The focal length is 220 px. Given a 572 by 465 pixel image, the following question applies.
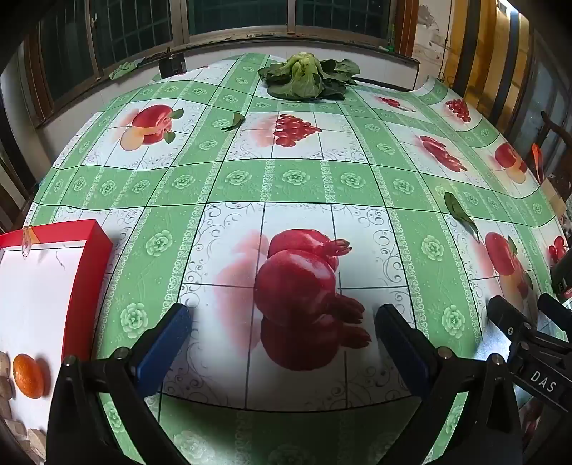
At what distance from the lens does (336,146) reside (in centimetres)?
21.1

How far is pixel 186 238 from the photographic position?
14.2 centimetres

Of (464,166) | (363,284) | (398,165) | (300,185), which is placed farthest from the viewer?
(464,166)

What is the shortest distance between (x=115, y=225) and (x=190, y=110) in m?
0.19

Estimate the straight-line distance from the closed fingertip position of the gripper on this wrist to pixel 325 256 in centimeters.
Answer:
3.7

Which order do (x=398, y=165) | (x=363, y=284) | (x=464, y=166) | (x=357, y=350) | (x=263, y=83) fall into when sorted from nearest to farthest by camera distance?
1. (x=357, y=350)
2. (x=363, y=284)
3. (x=398, y=165)
4. (x=464, y=166)
5. (x=263, y=83)

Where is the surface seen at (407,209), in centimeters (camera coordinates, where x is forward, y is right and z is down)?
(16.0, 10.2, -2.7)

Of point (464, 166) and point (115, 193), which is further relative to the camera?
point (464, 166)

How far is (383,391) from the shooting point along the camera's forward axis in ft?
0.28

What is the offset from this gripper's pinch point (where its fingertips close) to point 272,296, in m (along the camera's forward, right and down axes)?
(-0.012, -0.006, -0.005)

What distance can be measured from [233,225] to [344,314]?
0.09 meters

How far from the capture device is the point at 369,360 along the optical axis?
9.6 cm

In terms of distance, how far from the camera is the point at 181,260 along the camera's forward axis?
13.1 centimetres

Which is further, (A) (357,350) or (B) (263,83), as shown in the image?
(B) (263,83)

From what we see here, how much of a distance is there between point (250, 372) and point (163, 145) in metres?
0.25

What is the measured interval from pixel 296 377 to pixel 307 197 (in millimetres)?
122

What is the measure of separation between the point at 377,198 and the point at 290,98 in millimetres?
250

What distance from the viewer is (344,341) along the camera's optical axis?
0.10 meters

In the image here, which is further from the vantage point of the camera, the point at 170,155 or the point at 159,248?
the point at 170,155

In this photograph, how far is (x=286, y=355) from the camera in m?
0.10

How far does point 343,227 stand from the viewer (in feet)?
0.48

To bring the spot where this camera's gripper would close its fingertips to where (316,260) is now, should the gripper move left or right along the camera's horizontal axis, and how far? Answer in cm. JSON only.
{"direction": "right", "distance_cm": 2.0}

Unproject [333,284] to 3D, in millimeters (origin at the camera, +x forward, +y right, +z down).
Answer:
(123, 28, 24)

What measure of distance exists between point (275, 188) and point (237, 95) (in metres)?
0.23

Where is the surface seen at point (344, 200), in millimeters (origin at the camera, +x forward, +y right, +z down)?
(163, 46, -32)

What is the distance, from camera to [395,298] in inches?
4.60

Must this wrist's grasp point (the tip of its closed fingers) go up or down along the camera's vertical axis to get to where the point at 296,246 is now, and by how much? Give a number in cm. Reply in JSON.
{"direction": "up", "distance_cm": 3.2}
